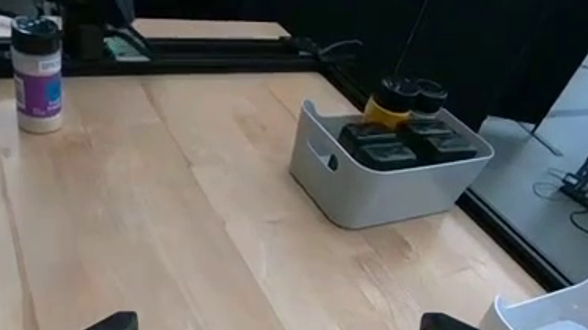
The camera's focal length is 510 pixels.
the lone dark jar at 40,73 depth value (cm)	51.1
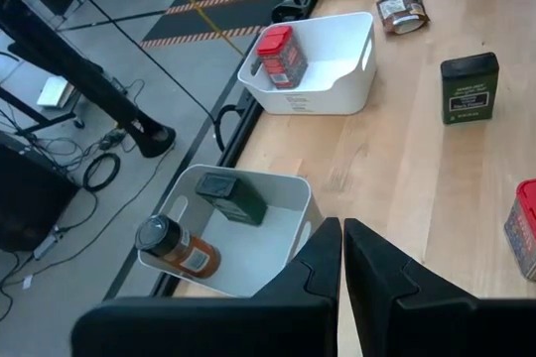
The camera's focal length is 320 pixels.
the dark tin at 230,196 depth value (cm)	37.1
